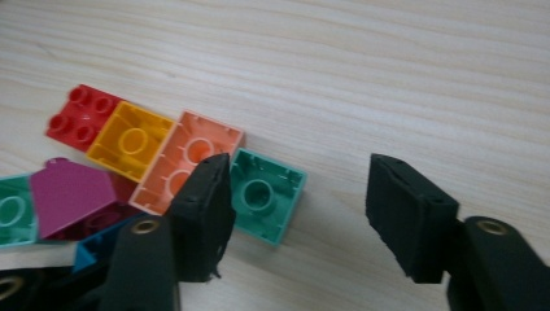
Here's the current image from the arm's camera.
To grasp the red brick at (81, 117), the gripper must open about three centimetres.
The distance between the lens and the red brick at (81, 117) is fourteen centimetres.
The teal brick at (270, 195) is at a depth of twelve centimetres.
